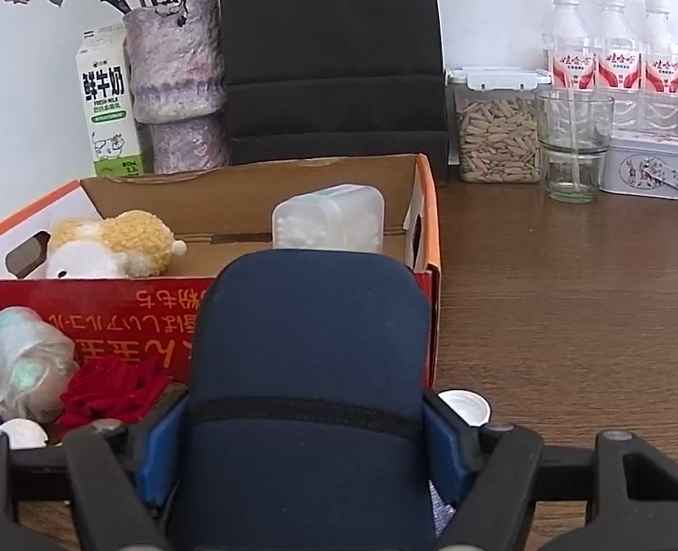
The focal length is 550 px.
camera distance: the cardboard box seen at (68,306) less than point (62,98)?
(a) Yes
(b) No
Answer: (a)
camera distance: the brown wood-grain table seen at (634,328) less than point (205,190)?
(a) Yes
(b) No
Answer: (a)
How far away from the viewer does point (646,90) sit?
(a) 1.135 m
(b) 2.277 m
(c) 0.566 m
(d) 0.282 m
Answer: (c)
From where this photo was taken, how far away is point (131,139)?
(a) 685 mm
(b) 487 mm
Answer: (a)
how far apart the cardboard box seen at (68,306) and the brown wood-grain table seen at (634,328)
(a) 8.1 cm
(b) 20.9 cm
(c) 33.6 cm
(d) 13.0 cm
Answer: (c)
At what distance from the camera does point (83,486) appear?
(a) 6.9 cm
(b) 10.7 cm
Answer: (a)
